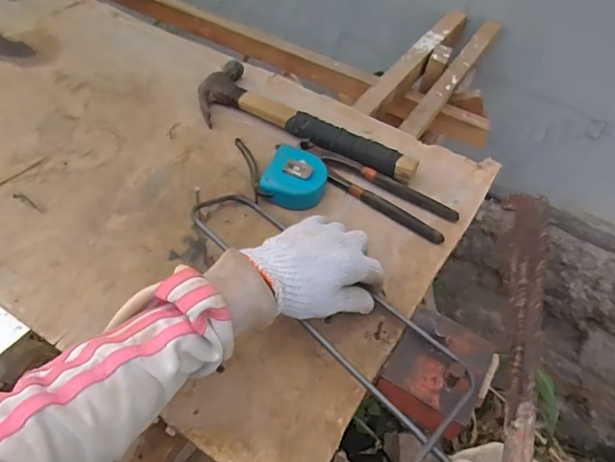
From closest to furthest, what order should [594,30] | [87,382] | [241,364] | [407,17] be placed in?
[87,382] < [241,364] < [594,30] < [407,17]

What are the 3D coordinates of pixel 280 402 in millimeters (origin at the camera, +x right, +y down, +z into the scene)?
(-26, 164, 460)

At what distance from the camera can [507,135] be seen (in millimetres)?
1277

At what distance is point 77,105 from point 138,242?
0.270m

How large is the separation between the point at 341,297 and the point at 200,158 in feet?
0.974

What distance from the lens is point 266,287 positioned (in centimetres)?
40.2

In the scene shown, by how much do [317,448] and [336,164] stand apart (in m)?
0.349

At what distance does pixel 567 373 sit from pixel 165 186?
5.049 ft

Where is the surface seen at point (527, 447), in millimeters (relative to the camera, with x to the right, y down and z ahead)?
(162, 159, 356)

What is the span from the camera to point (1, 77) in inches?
27.82

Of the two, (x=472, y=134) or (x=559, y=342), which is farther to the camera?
(x=559, y=342)

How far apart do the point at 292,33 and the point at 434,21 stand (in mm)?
412

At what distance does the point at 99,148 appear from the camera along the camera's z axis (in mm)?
641

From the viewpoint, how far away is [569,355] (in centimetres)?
154.7

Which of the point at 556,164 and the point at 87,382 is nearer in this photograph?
the point at 87,382

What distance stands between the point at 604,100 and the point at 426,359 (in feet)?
3.156

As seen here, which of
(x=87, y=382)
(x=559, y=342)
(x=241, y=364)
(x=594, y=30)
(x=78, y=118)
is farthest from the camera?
(x=559, y=342)

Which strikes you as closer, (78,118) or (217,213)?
(217,213)

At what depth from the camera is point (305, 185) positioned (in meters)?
0.588

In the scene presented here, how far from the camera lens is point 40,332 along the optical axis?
1.583 feet

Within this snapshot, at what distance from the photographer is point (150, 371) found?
1.120 ft

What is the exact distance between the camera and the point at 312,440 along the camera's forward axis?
0.440 metres

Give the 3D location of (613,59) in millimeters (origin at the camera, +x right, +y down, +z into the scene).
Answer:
(685, -385, 1082)
